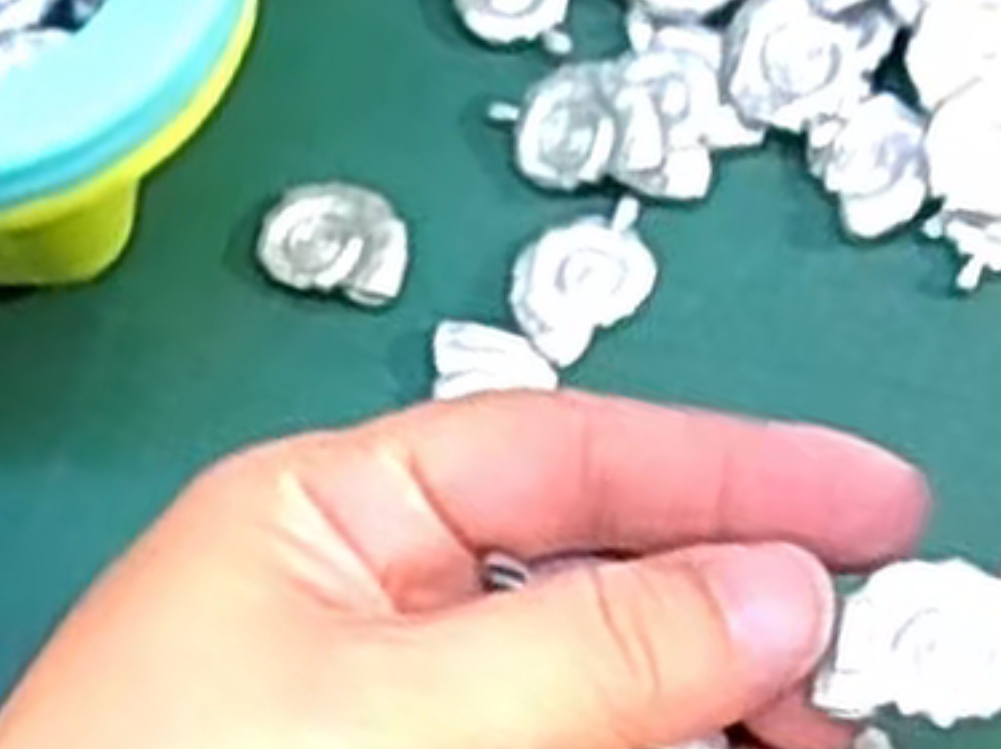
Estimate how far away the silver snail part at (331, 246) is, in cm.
32.5
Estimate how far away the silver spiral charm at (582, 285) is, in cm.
32.1
